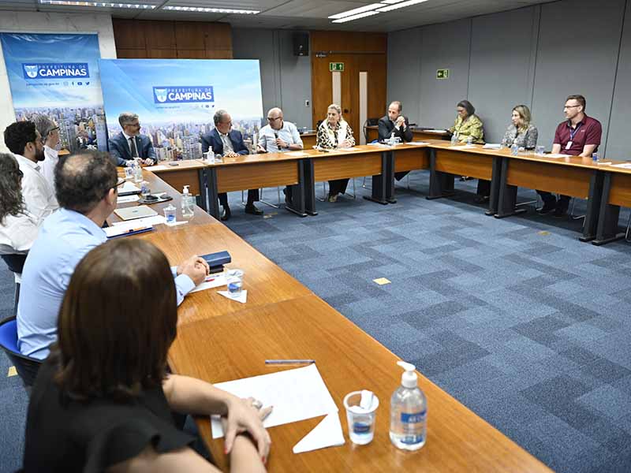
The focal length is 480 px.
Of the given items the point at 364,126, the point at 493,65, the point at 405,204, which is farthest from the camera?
the point at 364,126

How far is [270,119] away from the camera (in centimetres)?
643

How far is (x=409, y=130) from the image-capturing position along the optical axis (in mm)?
7121

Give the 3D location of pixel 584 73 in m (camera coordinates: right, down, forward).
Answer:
(3.86, -2.33, 6.91)

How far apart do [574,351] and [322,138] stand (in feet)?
15.0

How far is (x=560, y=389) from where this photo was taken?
8.14 feet

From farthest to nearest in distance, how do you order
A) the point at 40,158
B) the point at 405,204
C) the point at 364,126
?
the point at 364,126 > the point at 405,204 > the point at 40,158

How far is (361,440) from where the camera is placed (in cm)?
113

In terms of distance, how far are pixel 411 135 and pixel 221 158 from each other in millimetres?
2969

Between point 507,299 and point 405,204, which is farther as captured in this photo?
point 405,204

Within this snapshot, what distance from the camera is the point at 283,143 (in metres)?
6.41

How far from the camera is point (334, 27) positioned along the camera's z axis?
9234 mm

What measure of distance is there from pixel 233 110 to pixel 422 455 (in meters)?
7.80

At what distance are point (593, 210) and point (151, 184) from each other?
4.24 metres

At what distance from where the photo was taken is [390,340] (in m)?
2.98

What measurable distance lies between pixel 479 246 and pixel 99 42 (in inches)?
249

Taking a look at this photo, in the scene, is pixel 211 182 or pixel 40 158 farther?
pixel 211 182

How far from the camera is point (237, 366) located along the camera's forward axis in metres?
1.48

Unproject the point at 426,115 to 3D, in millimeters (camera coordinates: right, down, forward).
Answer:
(2238, -2445, 9734)

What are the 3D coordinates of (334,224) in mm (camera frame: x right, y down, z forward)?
(214, -141, 5574)

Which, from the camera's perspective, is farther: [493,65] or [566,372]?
[493,65]

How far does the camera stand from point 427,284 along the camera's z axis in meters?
3.80

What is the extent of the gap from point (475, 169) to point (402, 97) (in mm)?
4740
